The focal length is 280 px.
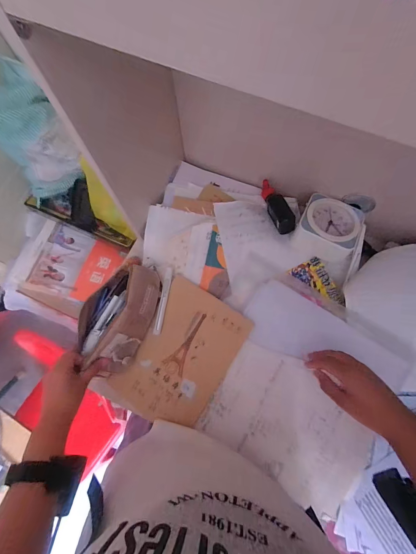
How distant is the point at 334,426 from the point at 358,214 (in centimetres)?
38.3

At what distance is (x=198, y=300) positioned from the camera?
52.8cm

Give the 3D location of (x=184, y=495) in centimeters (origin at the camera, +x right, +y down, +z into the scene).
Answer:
(-2.1, 19.7, 24.9)

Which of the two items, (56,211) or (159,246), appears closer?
(159,246)

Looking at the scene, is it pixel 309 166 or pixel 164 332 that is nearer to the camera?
pixel 164 332

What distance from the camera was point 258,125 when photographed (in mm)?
588

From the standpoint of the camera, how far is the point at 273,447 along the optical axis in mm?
449

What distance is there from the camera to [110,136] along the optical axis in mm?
542

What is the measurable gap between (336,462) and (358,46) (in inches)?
28.70

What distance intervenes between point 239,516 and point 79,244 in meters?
0.71

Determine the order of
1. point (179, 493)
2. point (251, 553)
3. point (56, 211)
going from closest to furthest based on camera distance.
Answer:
point (251, 553)
point (179, 493)
point (56, 211)

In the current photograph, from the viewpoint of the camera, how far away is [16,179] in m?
0.73

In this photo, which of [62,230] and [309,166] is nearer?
[309,166]

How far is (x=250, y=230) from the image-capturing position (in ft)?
1.79

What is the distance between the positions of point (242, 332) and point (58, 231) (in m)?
0.59

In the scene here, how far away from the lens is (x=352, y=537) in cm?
43.9

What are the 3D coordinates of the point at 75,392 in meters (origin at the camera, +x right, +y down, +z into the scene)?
(-0.204, 0.177, 0.422)

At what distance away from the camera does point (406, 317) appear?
1.616ft

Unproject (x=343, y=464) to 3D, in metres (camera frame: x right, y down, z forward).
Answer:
(0.206, 0.285, 0.417)

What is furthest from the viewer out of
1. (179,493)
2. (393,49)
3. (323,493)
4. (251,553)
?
(393,49)

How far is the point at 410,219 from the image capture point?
58.1 cm

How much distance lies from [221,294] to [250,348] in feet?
0.38

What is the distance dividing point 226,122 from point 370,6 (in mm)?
314
